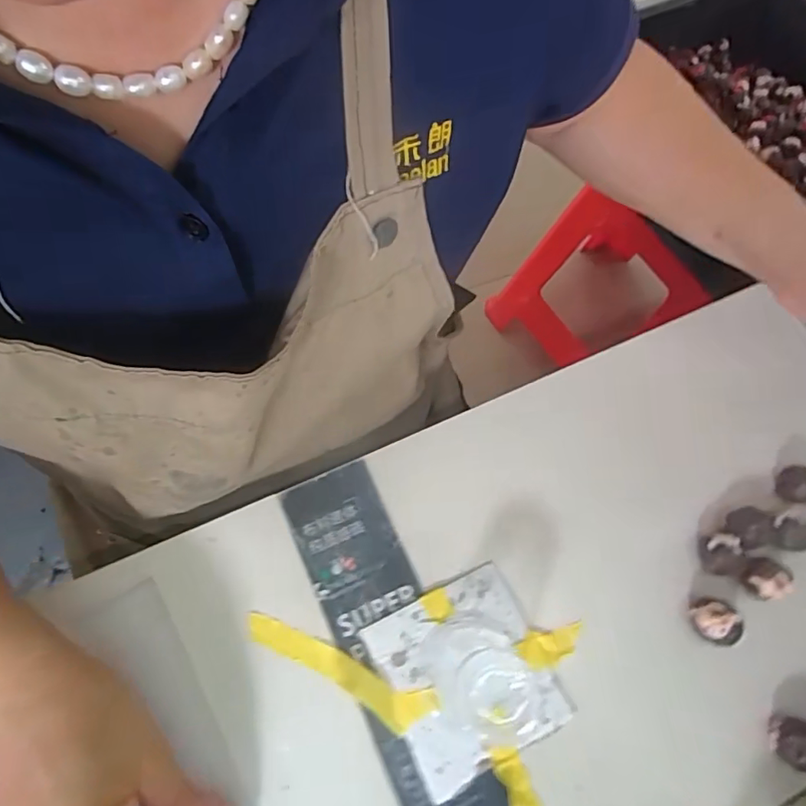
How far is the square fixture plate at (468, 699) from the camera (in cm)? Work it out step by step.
Opposite edges: (433, 590), (520, 749)
Real span ≈ 10.1 cm
Span in the image = √((520 - 433)² + (749 - 590)²) = 181 px
Focal length ≈ 530 px
Depth = focal length × real span / span in the image = 530 × 10.1 / 181 = 29.6 cm
